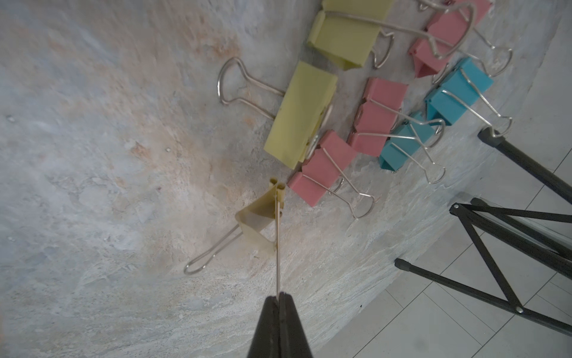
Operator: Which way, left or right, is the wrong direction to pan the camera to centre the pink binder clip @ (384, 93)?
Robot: left
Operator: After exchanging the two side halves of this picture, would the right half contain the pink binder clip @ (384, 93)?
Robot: no
